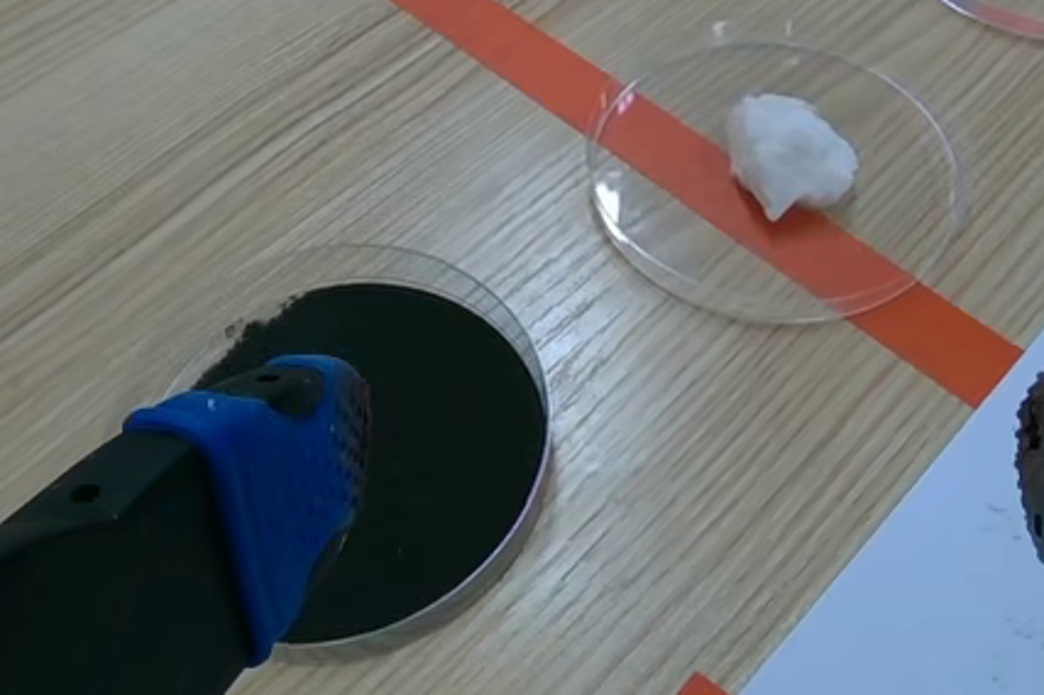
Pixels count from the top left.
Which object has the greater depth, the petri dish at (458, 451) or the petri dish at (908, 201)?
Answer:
The petri dish at (908, 201).
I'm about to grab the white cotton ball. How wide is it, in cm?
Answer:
Approximately 2.5 centimetres.
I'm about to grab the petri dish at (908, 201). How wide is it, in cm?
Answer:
Approximately 9.0 centimetres.
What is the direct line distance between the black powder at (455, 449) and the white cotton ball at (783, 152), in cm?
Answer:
Approximately 9.9 centimetres.
